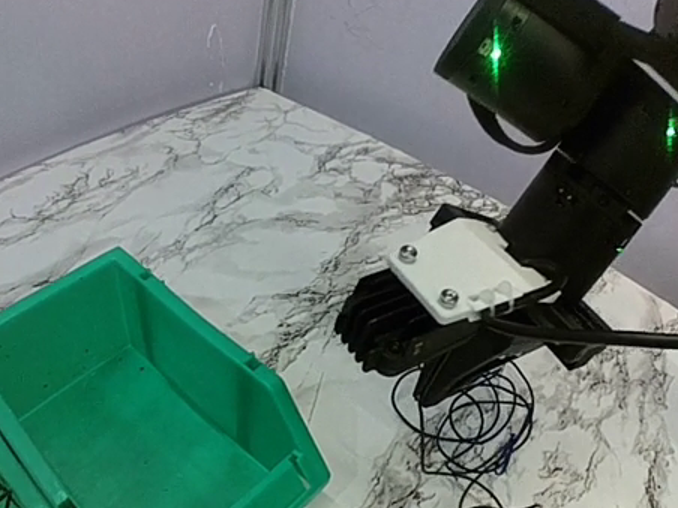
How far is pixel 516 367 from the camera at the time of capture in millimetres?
368

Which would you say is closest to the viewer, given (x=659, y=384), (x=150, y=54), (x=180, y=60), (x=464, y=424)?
(x=464, y=424)

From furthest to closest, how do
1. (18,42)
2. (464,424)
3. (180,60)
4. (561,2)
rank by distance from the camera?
(180,60)
(18,42)
(464,424)
(561,2)

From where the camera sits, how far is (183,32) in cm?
60.5

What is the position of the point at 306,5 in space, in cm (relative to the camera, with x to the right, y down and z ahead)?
(-5.0, -36.4, 68.2)

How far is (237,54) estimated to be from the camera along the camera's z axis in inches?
27.70

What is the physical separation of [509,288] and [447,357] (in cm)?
7.2

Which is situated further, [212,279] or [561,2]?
[212,279]

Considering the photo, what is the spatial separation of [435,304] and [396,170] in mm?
422

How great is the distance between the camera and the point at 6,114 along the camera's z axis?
46.4 cm

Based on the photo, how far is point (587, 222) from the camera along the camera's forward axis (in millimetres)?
203

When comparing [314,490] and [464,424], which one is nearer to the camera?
[314,490]

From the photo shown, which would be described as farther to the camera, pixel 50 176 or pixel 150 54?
pixel 150 54

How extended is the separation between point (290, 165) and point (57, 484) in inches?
16.82

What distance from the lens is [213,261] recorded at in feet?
1.356

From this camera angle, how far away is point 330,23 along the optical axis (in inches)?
26.40

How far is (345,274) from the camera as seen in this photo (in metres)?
0.424

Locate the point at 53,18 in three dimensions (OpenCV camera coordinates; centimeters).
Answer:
(-31.0, -26.0, 45.3)

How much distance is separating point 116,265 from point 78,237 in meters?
0.162

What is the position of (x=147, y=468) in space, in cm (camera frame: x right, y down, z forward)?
(-11.3, 12.2, 26.1)

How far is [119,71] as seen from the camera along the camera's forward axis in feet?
1.842

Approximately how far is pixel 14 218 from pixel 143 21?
0.287 meters

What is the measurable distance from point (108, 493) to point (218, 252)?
0.225 metres
